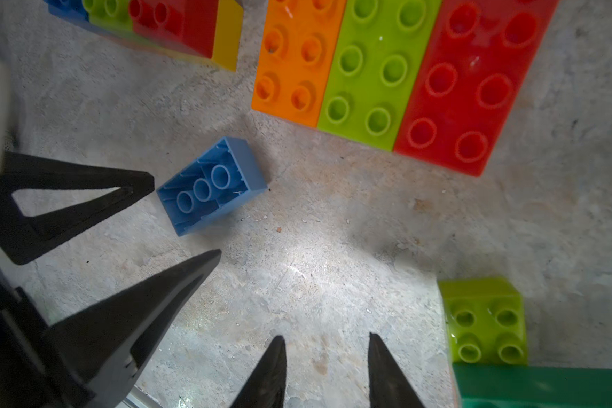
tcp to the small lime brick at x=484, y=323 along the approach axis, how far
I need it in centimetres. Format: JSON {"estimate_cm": 1.4}
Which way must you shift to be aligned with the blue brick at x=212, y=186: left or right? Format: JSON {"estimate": "left"}
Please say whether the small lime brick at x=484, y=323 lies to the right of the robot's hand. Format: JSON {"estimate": true}
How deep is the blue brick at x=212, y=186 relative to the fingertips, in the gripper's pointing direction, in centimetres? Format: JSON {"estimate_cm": 7.2}
